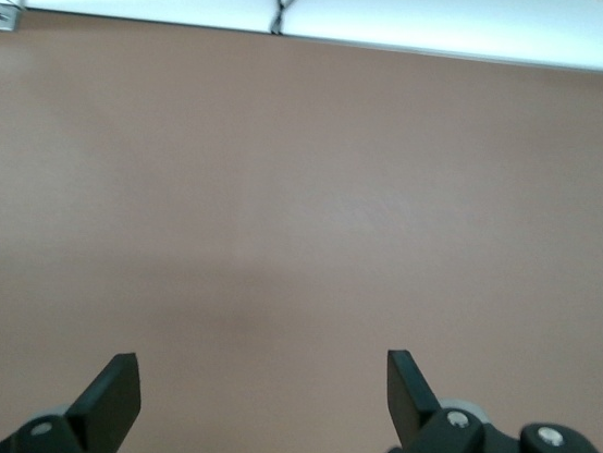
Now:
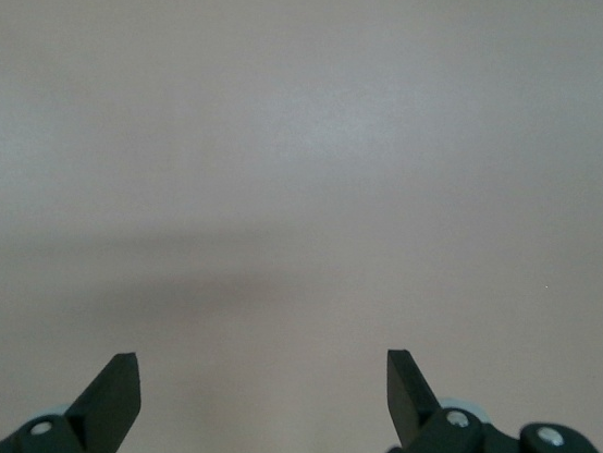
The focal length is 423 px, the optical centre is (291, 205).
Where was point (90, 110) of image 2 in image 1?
[155, 202]
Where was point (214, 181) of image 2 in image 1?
[262, 293]
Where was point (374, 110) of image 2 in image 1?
[436, 249]
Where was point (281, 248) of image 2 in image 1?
[318, 376]
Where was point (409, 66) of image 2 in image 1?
[478, 211]
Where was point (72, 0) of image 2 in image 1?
[162, 99]
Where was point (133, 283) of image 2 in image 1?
[158, 384]
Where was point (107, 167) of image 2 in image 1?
[159, 259]
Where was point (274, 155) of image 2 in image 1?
[327, 277]
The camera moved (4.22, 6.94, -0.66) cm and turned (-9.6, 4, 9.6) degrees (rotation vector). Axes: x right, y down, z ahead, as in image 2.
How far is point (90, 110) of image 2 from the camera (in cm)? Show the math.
In image 1: (155, 202)
Lens distortion: small
With the camera's turn undone = (155, 202) rotated by (9.6, -4, -9.6) degrees = (115, 156)
Parallax in y = 156 − 110 = 46 px
Pixels from centre = 156 − 205 = -49 px
Depth = (focal length × move down − pixels from centre × move ahead) ÷ parallax = (423 × 6.94 − (-49) × (-0.66)) ÷ 46 = (2935.62 − 32.34) ÷ 46 = 2903.28 ÷ 46 = 63.1 cm
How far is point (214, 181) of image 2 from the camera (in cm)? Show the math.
In image 1: (262, 293)
Lens distortion: small
With the camera's turn undone = (262, 293) rotated by (9.6, -4, -9.6) degrees = (242, 227)
Parallax in y = 227 − 181 = 46 px
Pixels from centre = 227 − 205 = 22 px
Depth = (focal length × move down − pixels from centre × move ahead) ÷ parallax = (423 × 6.94 − 22 × (-0.66)) ÷ 46 = (2935.62 − (-14.52)) ÷ 46 = 2950.14 ÷ 46 = 64.1 cm
